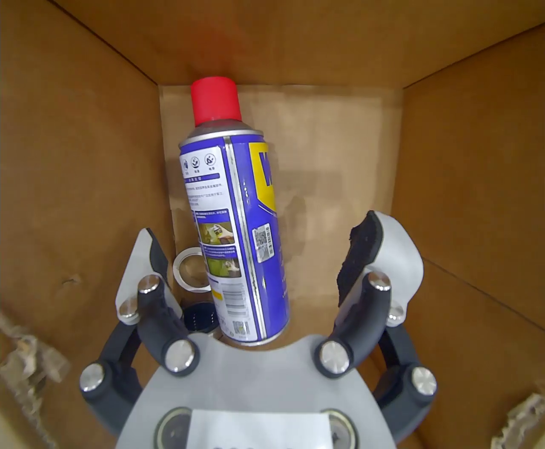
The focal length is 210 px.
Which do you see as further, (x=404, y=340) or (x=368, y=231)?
(x=368, y=231)

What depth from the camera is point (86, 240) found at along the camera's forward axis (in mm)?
98

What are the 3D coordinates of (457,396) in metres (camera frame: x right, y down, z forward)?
(0.135, 0.122, 0.118)

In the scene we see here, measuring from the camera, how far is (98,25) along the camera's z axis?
8.8 cm

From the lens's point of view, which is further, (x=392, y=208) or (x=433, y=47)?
(x=392, y=208)

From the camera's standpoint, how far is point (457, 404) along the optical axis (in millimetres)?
117

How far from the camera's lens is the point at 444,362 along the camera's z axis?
5.18 inches

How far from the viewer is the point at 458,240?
125 millimetres

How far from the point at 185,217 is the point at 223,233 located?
0.259ft

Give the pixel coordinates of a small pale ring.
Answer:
(187, 272)

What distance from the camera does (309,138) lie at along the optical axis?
0.182m

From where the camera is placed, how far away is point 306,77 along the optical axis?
150 mm

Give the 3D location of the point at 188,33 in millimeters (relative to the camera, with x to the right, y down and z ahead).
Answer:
(-36, -94, 99)

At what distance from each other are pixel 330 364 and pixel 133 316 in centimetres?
7.1

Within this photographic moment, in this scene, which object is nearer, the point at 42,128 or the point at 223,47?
the point at 42,128

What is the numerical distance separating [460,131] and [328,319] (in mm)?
211

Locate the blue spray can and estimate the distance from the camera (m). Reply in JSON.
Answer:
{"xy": [238, 213], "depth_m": 0.134}

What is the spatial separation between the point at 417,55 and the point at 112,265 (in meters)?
0.219

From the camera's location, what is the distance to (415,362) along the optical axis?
0.213ft
